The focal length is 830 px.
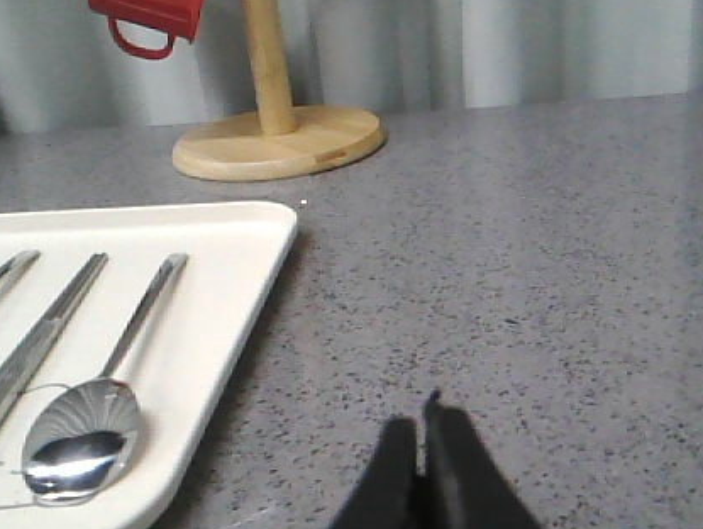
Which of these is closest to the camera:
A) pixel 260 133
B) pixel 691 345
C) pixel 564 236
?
pixel 691 345

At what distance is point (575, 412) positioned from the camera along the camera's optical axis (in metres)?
0.279

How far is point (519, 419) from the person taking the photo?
0.279 meters

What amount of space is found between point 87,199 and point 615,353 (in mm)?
359

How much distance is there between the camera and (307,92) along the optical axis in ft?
2.228

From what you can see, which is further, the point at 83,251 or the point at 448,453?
the point at 83,251

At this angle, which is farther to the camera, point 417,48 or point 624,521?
point 417,48

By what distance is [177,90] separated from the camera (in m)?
0.693

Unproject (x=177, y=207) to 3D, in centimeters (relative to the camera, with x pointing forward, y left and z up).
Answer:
(46.7, 9.6, 3.1)

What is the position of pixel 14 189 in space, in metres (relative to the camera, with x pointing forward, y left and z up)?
(0.572, 0.222, 0.050)

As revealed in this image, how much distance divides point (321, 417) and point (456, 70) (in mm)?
424

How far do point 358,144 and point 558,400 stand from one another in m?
0.307

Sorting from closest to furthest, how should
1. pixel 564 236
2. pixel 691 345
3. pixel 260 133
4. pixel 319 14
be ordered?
1. pixel 691 345
2. pixel 564 236
3. pixel 260 133
4. pixel 319 14

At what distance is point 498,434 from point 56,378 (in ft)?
0.579

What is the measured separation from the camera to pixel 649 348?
0.309 m

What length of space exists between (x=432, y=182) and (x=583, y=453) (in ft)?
0.881

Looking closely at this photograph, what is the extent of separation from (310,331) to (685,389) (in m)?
0.150

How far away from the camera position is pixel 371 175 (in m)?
0.525

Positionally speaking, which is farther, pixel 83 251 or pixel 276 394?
pixel 83 251

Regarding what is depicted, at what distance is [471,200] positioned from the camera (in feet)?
1.534

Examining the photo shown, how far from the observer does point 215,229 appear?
0.459 metres

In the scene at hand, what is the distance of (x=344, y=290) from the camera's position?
0.383 m

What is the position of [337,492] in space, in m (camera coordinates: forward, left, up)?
(0.258, 0.004, -0.069)
